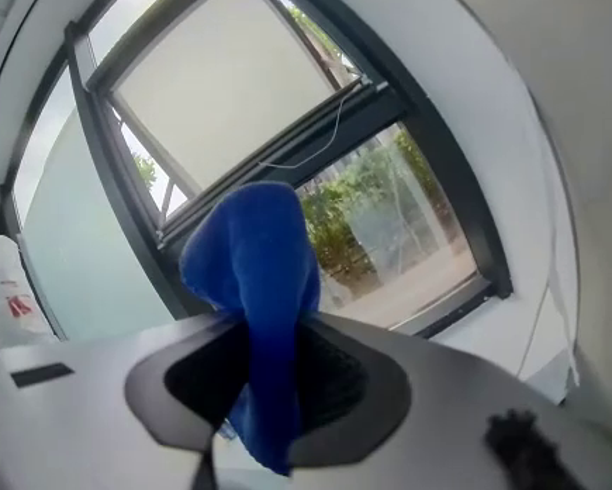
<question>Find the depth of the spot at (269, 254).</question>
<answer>9.6 centimeters</answer>
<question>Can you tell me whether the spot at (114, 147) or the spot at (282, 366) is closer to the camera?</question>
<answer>The spot at (282, 366)</answer>
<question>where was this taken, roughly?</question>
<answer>Indoors, facing a window with greenery outside.</answer>
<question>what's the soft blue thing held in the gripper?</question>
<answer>a blue cloth</answer>
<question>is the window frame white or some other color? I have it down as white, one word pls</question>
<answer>Dark</answer>
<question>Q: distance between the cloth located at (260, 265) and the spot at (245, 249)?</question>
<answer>1.0 centimeters</answer>
